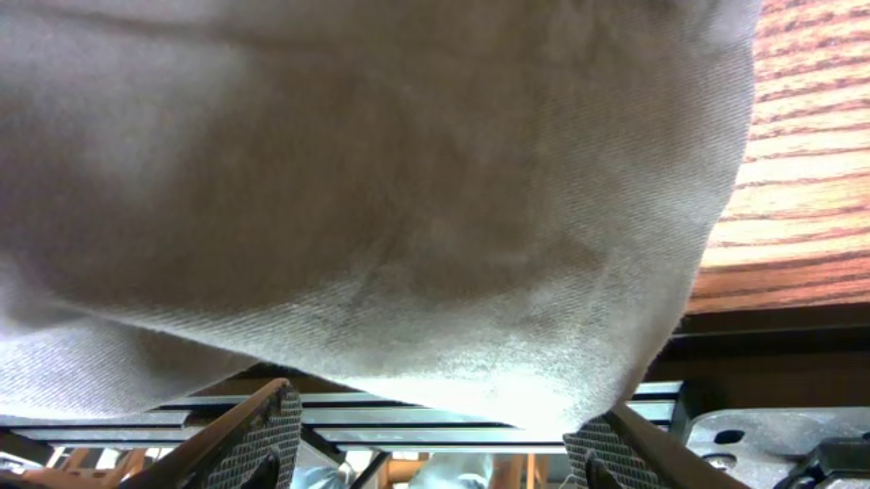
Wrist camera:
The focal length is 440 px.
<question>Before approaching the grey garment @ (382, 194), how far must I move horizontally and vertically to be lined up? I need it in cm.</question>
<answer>left: 1, up: 5</answer>
